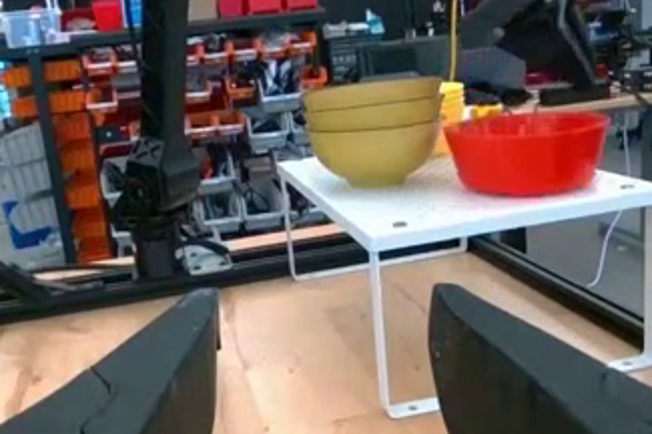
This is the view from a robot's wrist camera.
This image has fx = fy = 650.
the top red bowl located at [526, 155] depth estimate - 458 millimetres.
the top red bowl located at [526, 155] measured length - 104 millimetres.
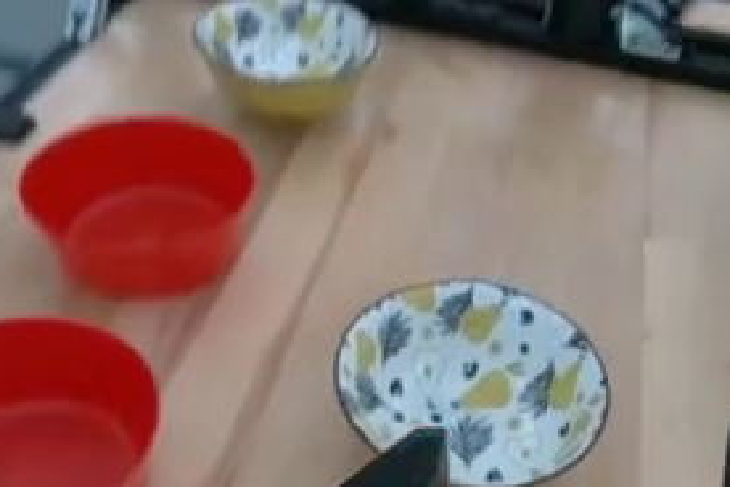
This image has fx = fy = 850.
the top red bowl located at [141, 183] depth estimate - 512 millimetres.
